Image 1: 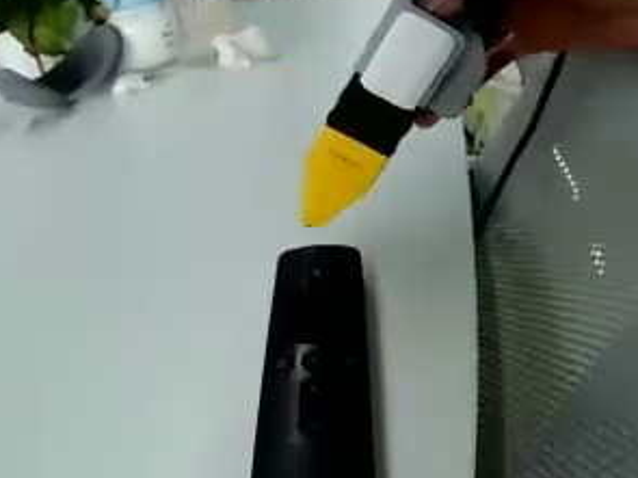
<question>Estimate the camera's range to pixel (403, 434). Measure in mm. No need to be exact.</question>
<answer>144 millimeters</answer>
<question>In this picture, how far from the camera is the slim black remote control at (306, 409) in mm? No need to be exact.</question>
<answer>124 millimeters</answer>
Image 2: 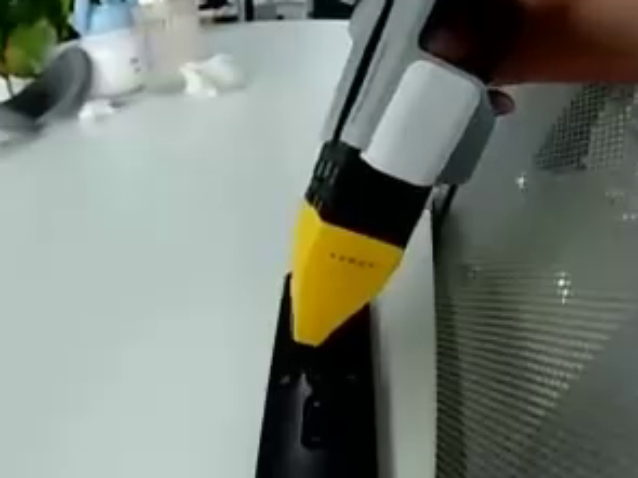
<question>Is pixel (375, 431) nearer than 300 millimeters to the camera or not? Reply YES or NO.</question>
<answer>YES</answer>
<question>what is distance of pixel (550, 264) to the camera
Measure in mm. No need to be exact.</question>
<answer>181 millimeters</answer>
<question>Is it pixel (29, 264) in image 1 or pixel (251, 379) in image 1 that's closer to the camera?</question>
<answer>Pixel (251, 379) in image 1</answer>
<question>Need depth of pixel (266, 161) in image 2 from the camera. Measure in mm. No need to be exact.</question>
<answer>342 millimeters</answer>
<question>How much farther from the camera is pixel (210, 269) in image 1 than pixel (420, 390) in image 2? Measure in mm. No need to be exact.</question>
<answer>59 millimeters</answer>
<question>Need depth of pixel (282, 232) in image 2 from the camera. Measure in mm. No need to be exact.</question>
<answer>257 millimeters</answer>
